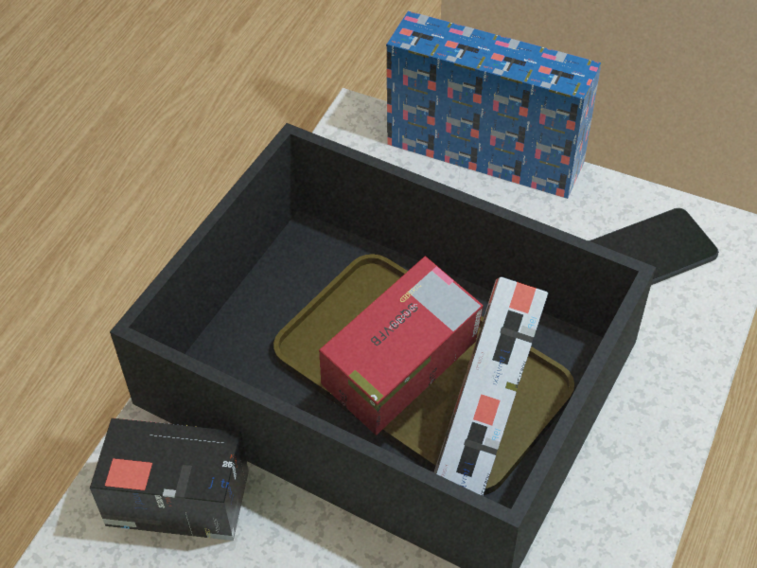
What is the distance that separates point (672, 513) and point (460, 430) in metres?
0.213

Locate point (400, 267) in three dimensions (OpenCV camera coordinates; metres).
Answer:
(0.023, -0.017, 1.246)

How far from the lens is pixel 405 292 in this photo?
1.033 meters

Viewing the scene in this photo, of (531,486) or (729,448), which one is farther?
(729,448)

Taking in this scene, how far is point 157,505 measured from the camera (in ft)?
3.408

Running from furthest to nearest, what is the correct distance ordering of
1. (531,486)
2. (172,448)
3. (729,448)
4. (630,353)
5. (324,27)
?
(324,27)
(729,448)
(630,353)
(172,448)
(531,486)

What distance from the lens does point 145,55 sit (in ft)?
8.375

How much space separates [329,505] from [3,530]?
964 millimetres

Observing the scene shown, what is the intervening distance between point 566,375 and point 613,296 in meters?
0.088

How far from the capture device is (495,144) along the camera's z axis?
51.34 inches

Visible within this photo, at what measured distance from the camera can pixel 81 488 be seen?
1.110 m

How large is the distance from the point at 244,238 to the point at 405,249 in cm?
17.1

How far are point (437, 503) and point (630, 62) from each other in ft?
2.907

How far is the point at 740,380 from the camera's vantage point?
202.6 centimetres

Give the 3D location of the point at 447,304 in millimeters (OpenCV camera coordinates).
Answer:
(59, 17, 1028)

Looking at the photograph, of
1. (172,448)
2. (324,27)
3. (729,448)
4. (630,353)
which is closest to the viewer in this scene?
(172,448)

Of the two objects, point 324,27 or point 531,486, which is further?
point 324,27

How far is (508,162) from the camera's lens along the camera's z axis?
131.6cm

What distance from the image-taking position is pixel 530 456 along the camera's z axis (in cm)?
112.0

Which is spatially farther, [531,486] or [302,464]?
[302,464]

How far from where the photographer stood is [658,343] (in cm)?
120.1

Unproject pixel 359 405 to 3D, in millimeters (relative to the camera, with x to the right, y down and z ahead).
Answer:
(-17, 104, 1025)

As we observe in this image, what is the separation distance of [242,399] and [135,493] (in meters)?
0.120
